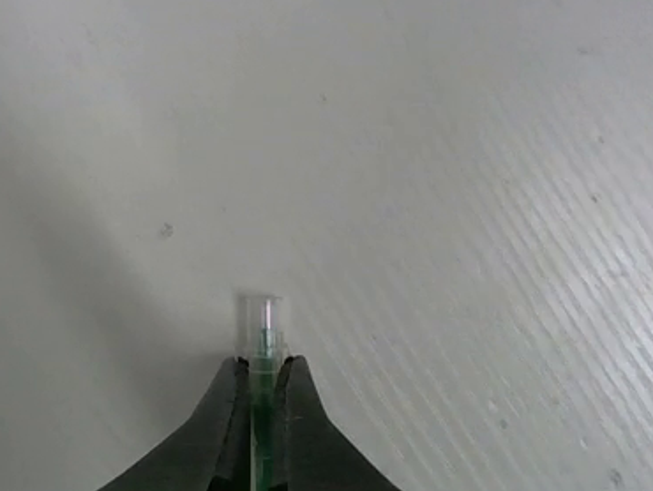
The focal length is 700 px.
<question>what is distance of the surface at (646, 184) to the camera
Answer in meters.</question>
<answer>0.155 meters.</answer>
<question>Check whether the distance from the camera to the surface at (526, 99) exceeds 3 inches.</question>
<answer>Yes.</answer>
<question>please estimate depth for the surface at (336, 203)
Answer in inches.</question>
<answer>6.0 inches.</answer>
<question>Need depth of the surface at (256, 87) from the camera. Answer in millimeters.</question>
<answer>152 millimeters.</answer>
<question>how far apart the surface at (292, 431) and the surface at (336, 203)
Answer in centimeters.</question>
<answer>6.4 centimeters.</answer>
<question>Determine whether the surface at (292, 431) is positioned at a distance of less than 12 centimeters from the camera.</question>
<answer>Yes.</answer>
